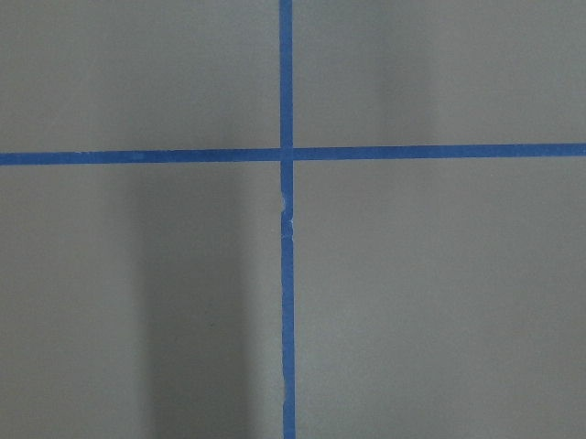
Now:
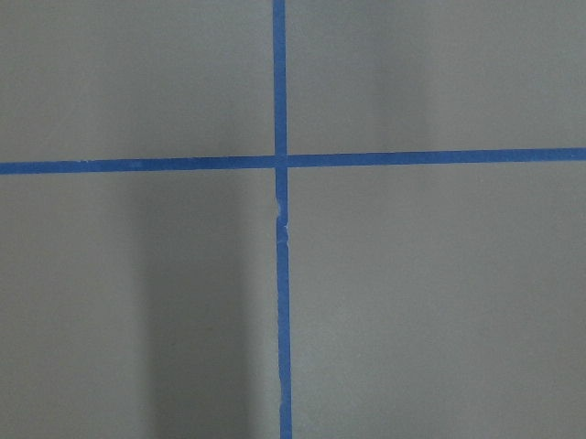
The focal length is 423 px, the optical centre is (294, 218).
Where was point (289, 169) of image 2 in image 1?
[295, 162]
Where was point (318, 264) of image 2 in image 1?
[323, 259]
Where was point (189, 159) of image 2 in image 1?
[193, 151]
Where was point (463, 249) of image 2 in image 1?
[471, 245]
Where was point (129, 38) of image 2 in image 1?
[132, 27]
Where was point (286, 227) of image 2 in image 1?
[290, 221]
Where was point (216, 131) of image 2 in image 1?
[220, 122]
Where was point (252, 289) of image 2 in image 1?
[255, 284]
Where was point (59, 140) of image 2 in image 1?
[58, 130]
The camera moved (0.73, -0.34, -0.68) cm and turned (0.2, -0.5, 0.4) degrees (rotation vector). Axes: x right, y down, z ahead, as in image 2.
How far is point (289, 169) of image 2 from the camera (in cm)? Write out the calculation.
In image 1: (295, 162)
Lens distortion: small
Without the rotation = (295, 162) rotated by (-0.2, 0.5, -0.4) degrees = (298, 163)
Shift in x = 298 - 289 = 9 px, too small to triangulate
Estimated depth ≈ 34.8 cm
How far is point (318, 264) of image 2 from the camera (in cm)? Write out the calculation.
In image 1: (323, 259)
Lens distortion: small
Without the rotation = (323, 259) rotated by (-0.2, 0.5, -0.4) degrees = (327, 260)
Shift in x = 327 - 318 = 9 px, too small to triangulate
Estimated depth ≈ 35.1 cm
